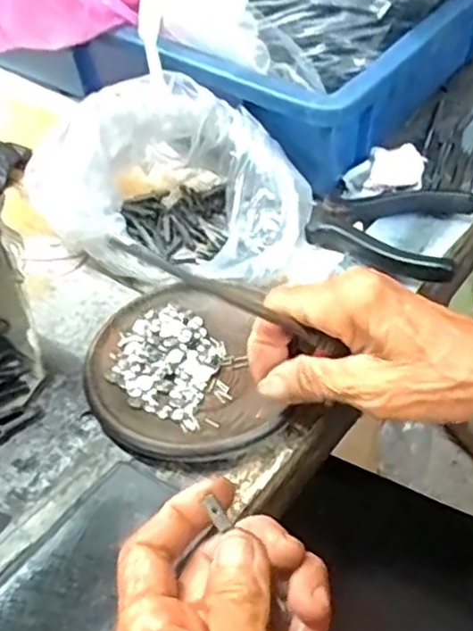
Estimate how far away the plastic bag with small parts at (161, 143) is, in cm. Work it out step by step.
Edge pixels: (23, 184), (309, 186)
True size ~ 16.5 cm
Size in pixels = sqrt((309 - 23)**2 + (186 - 184)**2) = 286 px
Focal length ~ 690 px
Distance from the camera = focal length * true size / size in pixels = 690 * 16.5 / 286 = 39.8 cm
